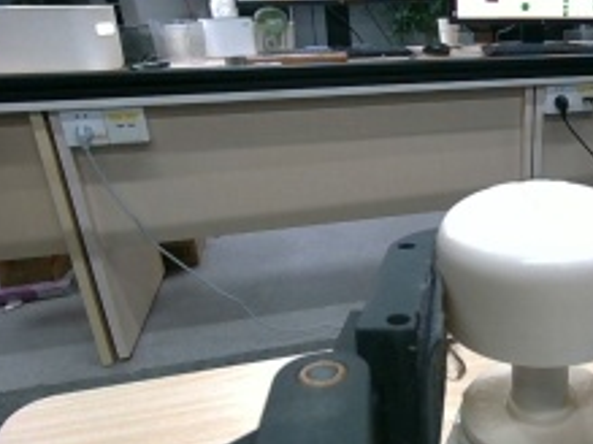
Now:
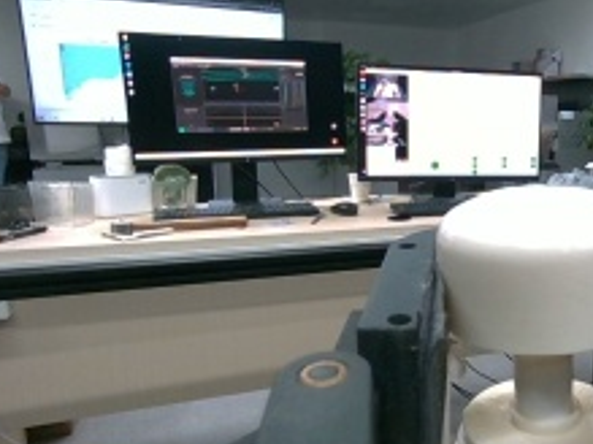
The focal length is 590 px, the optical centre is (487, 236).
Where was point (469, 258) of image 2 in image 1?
moved
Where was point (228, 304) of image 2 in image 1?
[335, 137]
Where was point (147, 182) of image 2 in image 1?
[250, 25]
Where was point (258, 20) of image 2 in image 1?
out of view
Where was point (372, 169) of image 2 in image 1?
[462, 11]
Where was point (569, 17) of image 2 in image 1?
out of view
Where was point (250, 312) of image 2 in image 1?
[355, 145]
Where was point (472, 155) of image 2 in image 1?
out of view
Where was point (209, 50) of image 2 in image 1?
out of view
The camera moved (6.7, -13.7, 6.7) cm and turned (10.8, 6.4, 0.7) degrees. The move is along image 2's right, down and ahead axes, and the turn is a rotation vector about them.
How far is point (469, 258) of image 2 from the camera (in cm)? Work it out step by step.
Same point in image 1: it moved, so can't triangulate
Estimated depth ≈ 8.5 cm
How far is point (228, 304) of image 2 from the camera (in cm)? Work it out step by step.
Same point in image 1: (335, 137)
Lens distortion: small
Without the rotation = (335, 137) rotated by (-10.8, -6.4, -0.7) degrees = (264, 250)
Shift in y = 250 − 304 = -54 px
Pixels from centre = 250 − 236 = 14 px
Depth = (focal length × move down − pixels from centre × move ahead) ÷ shift = (590 × (-13.7) − 14 × 6.7) ÷ (-54) = (-8083 − 93.8) ÷ (-54) = -8176.8 ÷ (-54) = 151.4 cm
